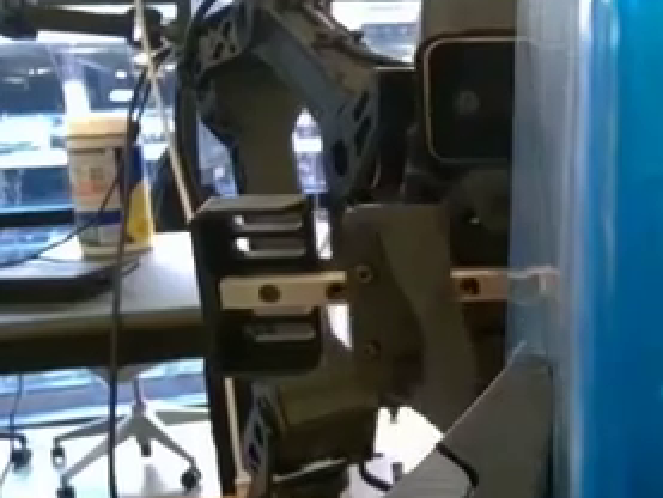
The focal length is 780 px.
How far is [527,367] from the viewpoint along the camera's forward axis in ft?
0.311

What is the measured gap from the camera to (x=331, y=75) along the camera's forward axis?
0.455 meters

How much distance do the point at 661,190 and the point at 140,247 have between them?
116.8 centimetres

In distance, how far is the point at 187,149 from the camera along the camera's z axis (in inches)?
32.97

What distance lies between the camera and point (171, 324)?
2.867 feet

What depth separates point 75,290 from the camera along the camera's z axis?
95.3 cm

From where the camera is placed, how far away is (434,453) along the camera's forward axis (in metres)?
0.071

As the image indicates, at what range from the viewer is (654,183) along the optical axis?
53mm

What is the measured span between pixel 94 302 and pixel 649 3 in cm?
91.6

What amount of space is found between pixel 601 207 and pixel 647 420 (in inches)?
0.63

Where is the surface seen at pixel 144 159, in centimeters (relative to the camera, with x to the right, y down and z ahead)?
(-26.3, -13.1, 121.2)

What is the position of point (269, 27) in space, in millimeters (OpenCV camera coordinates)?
(-38, -144, 522)

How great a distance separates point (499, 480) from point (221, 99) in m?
0.539

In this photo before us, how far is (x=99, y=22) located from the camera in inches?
42.41

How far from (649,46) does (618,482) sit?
0.032 m

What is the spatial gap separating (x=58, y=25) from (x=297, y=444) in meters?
0.734

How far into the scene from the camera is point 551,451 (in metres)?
0.074

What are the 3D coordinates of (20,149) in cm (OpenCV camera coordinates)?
(-102.1, -33.5, 288.0)
